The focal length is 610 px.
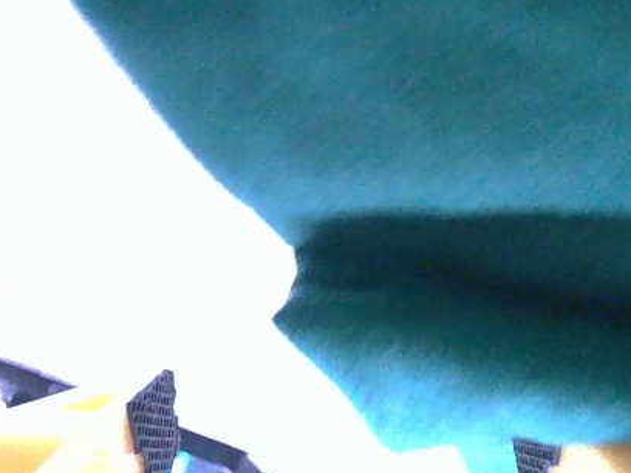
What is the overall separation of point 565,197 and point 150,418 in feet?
0.204

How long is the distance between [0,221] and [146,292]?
46mm

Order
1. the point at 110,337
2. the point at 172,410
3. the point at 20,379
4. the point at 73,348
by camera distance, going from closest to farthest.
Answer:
the point at 172,410 < the point at 110,337 < the point at 73,348 < the point at 20,379

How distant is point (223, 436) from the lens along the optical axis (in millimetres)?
267

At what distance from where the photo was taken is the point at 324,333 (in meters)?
0.093

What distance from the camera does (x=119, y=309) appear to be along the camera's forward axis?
0.602ft

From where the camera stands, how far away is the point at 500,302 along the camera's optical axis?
8.6 centimetres

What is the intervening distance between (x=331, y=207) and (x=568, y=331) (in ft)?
0.118

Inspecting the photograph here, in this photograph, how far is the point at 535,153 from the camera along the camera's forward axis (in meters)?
0.068

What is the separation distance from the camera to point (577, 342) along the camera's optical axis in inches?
3.04

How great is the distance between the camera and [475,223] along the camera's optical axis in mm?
79

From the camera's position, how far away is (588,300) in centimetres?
8.1

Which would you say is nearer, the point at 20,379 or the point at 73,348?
the point at 73,348

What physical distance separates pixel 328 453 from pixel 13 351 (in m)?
0.200

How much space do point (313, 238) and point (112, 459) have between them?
4.1cm

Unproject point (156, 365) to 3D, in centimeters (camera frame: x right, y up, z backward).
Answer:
(-5.4, -4.4, -21.6)

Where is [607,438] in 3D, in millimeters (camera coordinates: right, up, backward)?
(34, -23, -71)

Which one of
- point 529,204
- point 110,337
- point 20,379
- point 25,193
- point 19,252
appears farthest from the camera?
point 20,379

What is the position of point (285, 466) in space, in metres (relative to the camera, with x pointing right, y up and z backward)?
(-0.012, -0.094, -0.258)

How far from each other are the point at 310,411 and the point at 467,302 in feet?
0.349

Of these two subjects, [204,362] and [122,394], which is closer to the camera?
[122,394]

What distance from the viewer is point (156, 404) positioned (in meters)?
0.090
